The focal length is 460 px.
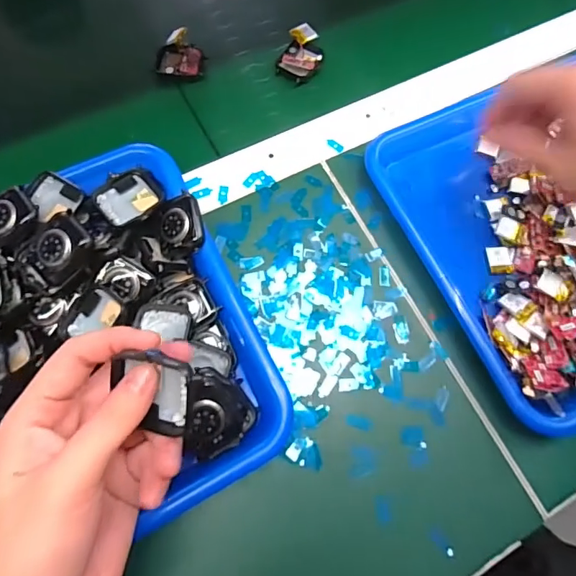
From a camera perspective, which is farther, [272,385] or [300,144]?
[300,144]

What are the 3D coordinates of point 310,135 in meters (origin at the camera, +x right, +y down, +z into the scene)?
(0.020, -0.136, 0.395)

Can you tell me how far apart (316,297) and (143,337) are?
15.4 centimetres

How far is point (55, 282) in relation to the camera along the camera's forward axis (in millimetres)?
309

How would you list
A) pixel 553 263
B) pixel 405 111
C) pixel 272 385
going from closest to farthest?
1. pixel 272 385
2. pixel 553 263
3. pixel 405 111

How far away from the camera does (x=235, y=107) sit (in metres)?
0.404

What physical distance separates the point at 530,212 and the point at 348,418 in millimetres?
218

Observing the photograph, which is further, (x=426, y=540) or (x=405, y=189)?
(x=405, y=189)

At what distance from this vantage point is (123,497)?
0.250 metres

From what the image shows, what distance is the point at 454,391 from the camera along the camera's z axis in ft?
1.131

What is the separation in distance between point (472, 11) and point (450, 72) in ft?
0.350

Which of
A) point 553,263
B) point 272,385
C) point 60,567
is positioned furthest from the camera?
point 553,263

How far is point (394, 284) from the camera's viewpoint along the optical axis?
0.364 meters

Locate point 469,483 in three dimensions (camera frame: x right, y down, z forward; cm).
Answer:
(12.1, 12.7, 33.1)

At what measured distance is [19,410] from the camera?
0.233 metres

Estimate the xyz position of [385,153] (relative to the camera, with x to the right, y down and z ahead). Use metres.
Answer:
(0.080, -0.111, 0.365)

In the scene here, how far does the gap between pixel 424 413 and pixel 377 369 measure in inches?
1.69

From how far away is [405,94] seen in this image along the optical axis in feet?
1.323

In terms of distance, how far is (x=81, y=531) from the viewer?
0.211 metres

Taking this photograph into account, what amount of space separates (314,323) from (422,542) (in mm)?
152

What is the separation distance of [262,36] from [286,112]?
0.092 metres

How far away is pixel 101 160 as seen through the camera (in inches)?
13.70

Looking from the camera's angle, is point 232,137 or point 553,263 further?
point 232,137
